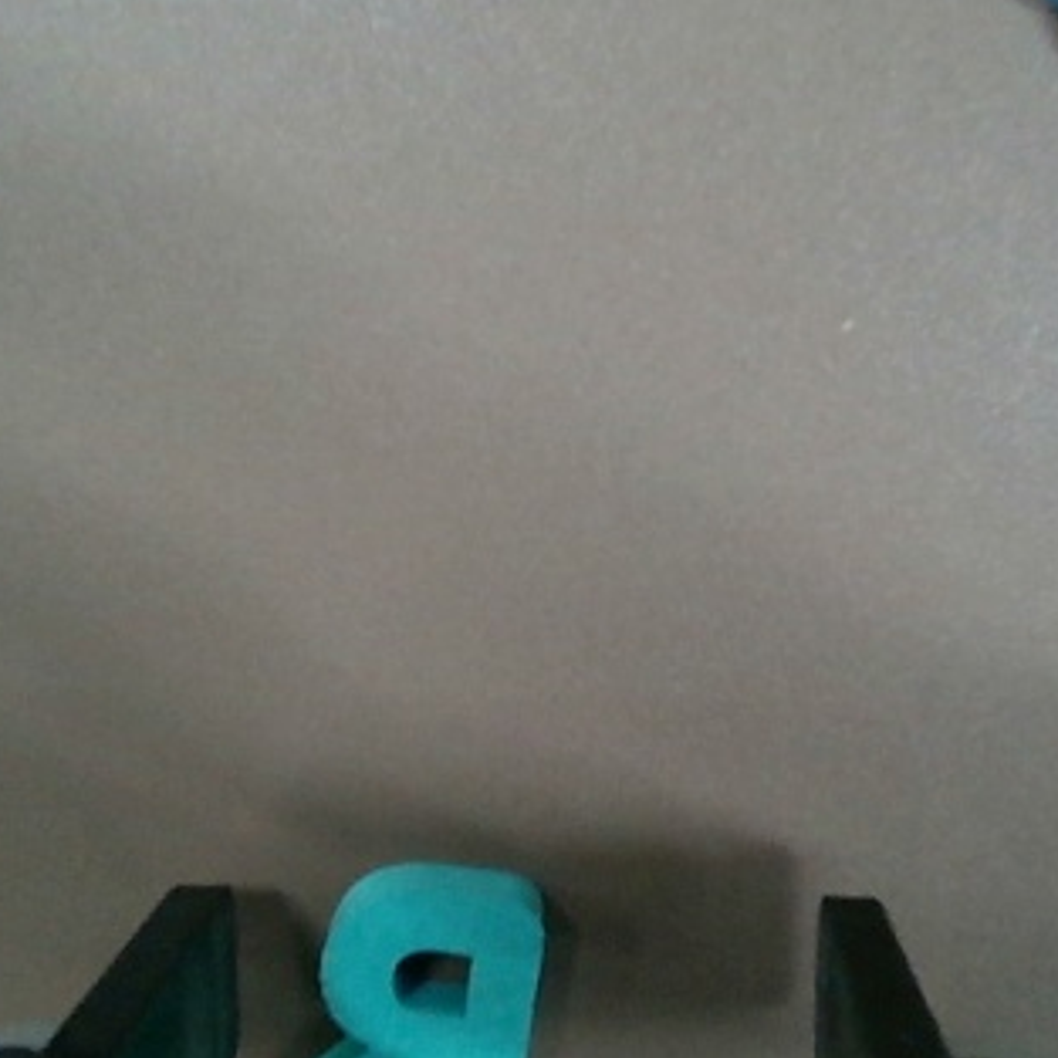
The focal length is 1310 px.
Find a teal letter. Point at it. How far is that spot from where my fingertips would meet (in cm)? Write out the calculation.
Where the fingertips would meet: pixel (526, 986), depth ≈ 16.4 cm
Teal letter: pixel (451, 1036), depth ≈ 15.0 cm
Ahead = object depth − fingertip depth = 15.0 − 16.4 = -1.4 cm
Right of the fingertips ≈ -0.8 cm
Down from the fingertips ≈ 0.0 cm
Straight-line distance = √(ahead² + right² + down²) = √((-1.4)² + (-0.8)² + 0.0²) = 1.6 cm
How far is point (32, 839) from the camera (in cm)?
15.5
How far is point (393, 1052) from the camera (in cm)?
15.0
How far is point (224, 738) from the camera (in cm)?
15.4
